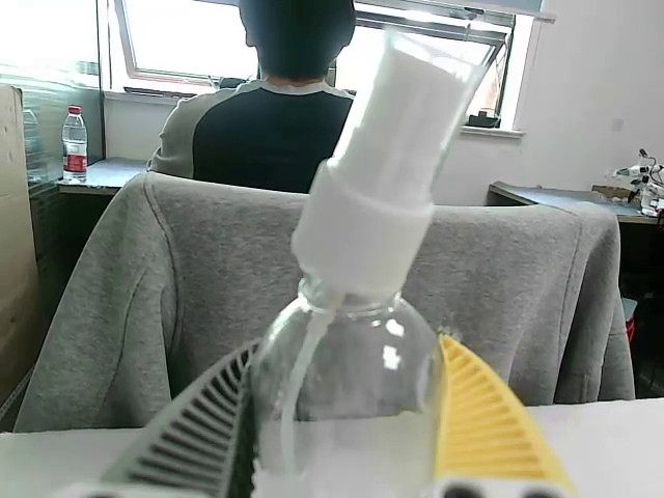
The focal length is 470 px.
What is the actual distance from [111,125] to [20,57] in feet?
2.960

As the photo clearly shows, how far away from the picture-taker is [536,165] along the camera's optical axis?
8.558 feet

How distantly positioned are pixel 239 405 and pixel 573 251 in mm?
438

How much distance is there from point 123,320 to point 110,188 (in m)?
1.516

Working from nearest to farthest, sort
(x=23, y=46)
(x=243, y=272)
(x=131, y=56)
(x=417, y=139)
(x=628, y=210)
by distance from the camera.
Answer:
(x=417, y=139), (x=243, y=272), (x=23, y=46), (x=628, y=210), (x=131, y=56)

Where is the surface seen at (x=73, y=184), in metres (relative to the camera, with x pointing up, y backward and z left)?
(0.245, -1.741, 0.965)

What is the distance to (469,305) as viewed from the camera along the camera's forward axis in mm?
443

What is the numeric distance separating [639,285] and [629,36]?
4.650ft

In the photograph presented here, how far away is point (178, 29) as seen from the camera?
236.4 centimetres

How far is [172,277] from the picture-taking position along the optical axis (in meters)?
0.411

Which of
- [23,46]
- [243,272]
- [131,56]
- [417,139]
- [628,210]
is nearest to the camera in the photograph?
[417,139]

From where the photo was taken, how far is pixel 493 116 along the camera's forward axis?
2.609 meters

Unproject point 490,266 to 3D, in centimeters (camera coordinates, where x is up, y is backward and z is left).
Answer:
(-1.5, -43.1, -14.4)

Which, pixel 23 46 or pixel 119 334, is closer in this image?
pixel 119 334

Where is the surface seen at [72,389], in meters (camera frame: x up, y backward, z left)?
(-0.125, -0.421, 0.234)

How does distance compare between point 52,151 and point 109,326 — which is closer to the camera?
point 109,326

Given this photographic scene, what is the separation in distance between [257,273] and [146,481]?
33.6 centimetres

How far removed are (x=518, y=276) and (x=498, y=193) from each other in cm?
233.6

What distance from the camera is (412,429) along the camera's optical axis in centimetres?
9.6

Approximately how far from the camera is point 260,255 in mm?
404

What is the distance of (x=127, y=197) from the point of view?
393mm

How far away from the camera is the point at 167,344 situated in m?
0.434

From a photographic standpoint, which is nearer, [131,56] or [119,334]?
[119,334]
